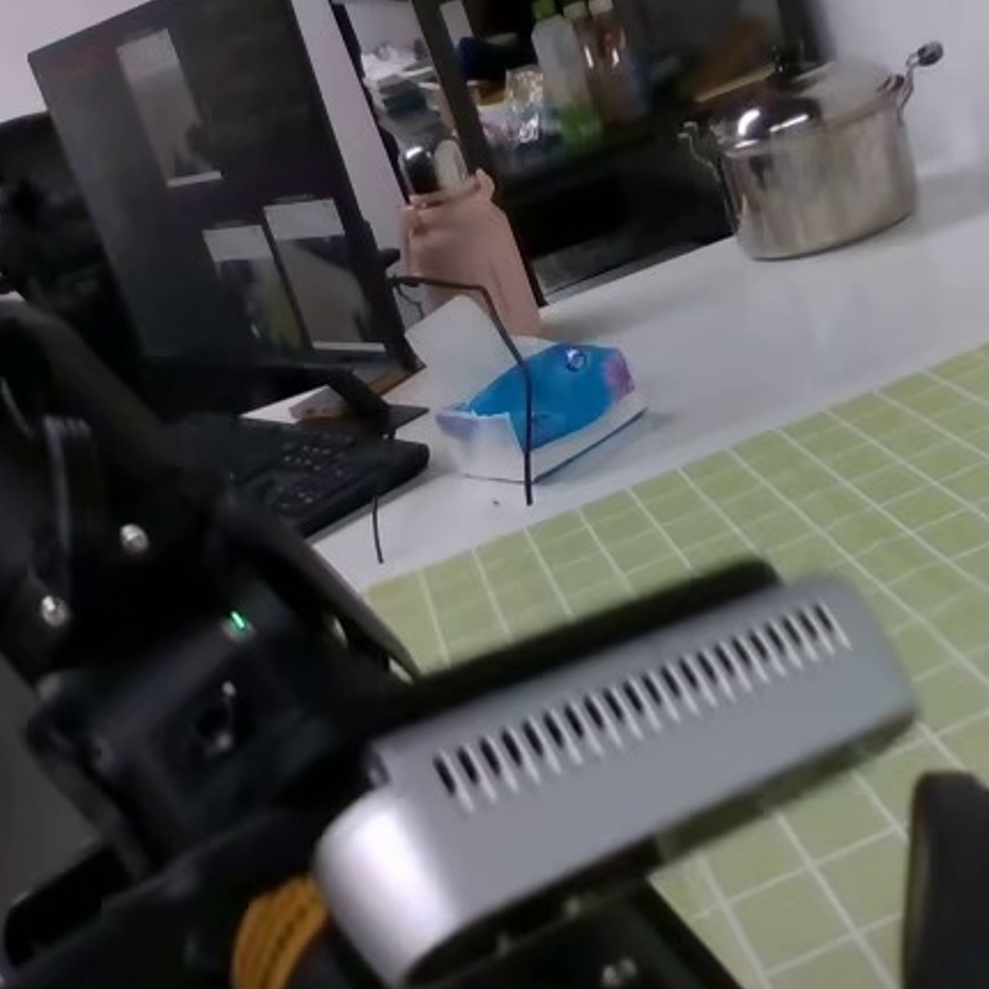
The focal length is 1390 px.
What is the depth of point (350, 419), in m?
1.42
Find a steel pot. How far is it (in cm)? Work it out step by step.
Pixel: (810, 159)
Endpoints: (810, 72), (834, 246)
Size in the image = √((834 − 810)² + (246 − 72)²) = 176 px
Actual size ≈ 18.8 cm
Depth = focal length × actual size ÷ size in the image = 1390 × 18.8 ÷ 176 = 148.5 cm
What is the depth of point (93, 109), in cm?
136.8
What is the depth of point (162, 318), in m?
1.49
